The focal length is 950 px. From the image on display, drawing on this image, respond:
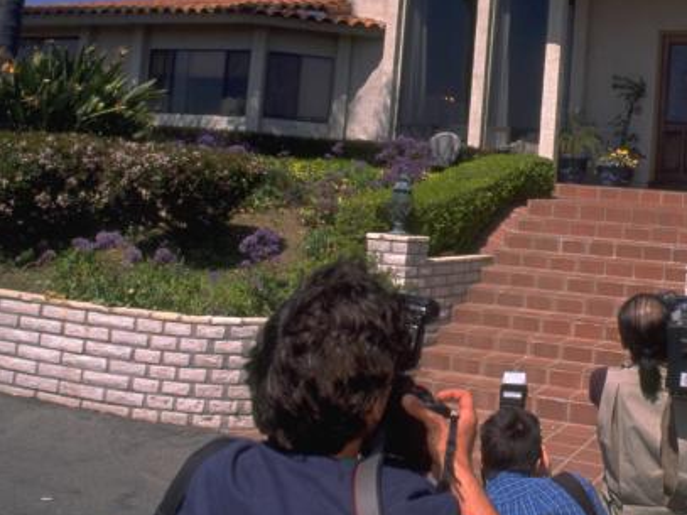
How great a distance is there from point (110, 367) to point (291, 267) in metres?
1.86

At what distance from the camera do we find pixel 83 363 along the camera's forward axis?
7.57 metres

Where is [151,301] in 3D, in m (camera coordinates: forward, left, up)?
(7.86, 1.45, -0.32)

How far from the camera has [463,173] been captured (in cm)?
1041

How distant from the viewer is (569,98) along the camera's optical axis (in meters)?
13.9

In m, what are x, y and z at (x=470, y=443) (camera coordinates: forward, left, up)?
(2.21, -0.30, -0.43)

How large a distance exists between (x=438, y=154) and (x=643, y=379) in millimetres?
10158

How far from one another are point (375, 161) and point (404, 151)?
0.60m

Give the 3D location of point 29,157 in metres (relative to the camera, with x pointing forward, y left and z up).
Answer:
(8.66, 2.61, 0.87)

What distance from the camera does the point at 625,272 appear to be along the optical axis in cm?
933

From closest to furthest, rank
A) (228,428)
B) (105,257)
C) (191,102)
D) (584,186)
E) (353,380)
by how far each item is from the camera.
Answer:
(353,380), (228,428), (105,257), (584,186), (191,102)

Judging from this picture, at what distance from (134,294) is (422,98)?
8.54 metres

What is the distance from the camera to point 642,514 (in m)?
3.19

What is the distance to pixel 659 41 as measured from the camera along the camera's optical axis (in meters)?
13.1

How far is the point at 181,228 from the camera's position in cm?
934

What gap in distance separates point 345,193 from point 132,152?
9.22 feet

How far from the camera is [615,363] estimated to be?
7.96 meters

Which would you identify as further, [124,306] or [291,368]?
[124,306]

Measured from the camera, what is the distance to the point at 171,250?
9.16m

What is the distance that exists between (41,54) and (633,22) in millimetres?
8078

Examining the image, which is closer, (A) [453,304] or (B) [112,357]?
(B) [112,357]

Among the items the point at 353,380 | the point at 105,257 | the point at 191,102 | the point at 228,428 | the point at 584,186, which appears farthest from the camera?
the point at 191,102

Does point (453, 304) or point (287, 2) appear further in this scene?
point (287, 2)
